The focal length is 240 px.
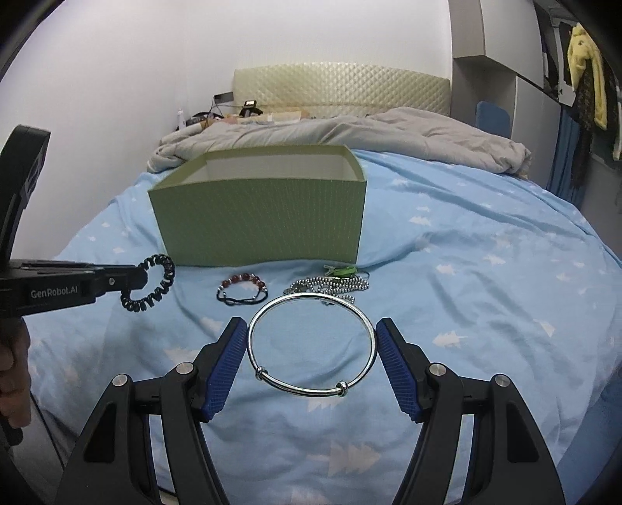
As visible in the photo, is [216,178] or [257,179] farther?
[216,178]

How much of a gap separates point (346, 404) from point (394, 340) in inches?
3.24

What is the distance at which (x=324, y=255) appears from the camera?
0.859 feet

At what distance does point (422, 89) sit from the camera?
1.351 metres

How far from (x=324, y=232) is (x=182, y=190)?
0.512 feet

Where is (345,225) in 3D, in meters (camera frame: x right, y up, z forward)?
(0.037, 0.034, 0.238)

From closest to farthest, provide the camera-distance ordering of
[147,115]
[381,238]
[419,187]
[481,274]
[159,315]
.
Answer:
[159,315]
[481,274]
[381,238]
[419,187]
[147,115]

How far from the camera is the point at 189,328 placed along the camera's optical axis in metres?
0.200

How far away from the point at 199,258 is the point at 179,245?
29 millimetres

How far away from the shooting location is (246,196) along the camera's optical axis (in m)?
0.224

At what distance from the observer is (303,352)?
7.21 inches

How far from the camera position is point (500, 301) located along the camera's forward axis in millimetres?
203

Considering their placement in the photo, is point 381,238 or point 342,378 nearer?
point 342,378

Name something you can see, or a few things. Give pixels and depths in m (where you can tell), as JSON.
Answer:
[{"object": "silver bead chain", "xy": [331, 288]}, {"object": "padded headboard", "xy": [342, 86], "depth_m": 1.419}, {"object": "silver bangle", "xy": [311, 389]}, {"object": "red bead bracelet", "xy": [243, 289]}]

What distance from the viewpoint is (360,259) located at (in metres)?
0.274

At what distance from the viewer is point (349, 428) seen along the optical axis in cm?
12.9

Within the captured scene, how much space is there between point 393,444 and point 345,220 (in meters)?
0.202

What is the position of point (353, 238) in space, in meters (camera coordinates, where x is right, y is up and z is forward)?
(0.046, 0.021, 0.246)
